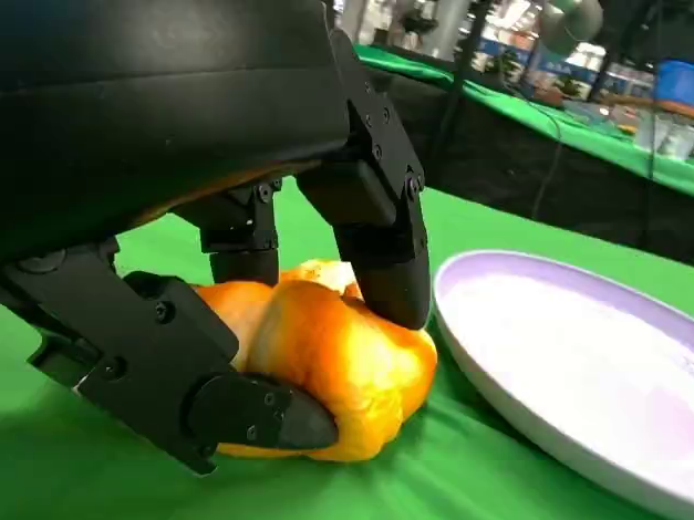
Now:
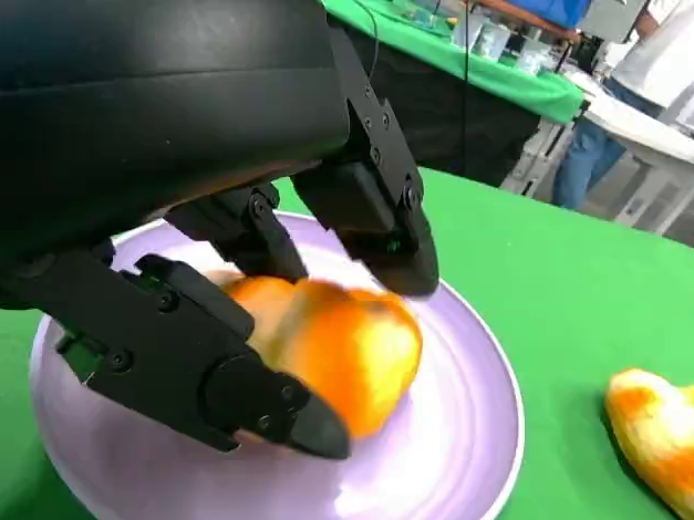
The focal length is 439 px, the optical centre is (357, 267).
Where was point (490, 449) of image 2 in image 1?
out of view
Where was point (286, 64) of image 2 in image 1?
on the gripper
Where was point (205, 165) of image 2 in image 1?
on the gripper
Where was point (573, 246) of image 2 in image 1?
out of view
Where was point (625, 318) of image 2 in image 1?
out of view
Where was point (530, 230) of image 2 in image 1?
out of view
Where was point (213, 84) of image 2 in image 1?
on the gripper
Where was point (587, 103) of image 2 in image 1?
out of view
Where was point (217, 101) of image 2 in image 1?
on the gripper
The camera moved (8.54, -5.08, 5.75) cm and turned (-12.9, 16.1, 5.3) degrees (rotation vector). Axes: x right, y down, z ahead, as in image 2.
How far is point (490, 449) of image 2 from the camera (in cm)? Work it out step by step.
Match in image 1: out of view, so can't triangulate
Depth ≈ 17.9 cm
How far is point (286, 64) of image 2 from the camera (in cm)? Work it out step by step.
Match in image 1: it moves with the camera, so can't triangulate
Depth ≈ 7.6 cm
